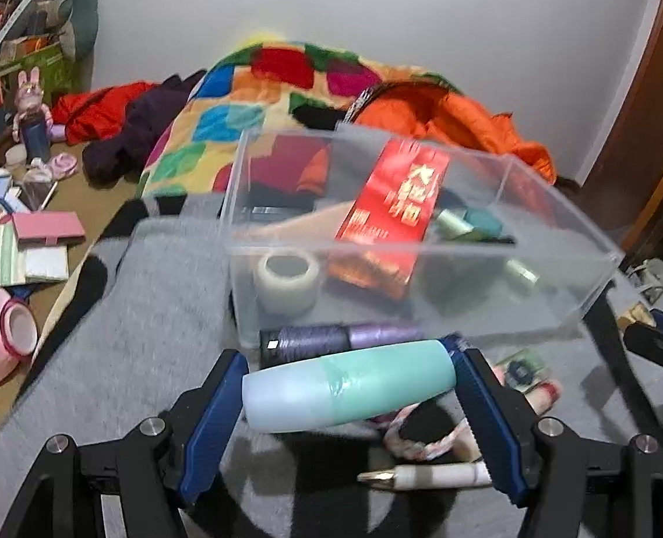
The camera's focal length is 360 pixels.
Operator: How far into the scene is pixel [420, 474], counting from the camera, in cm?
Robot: 13.5 cm
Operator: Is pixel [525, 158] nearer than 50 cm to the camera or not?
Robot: nope
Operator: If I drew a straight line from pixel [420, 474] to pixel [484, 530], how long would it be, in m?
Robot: 0.045 m
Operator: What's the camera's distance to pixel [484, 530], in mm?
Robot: 120 mm
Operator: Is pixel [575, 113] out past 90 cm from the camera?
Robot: yep
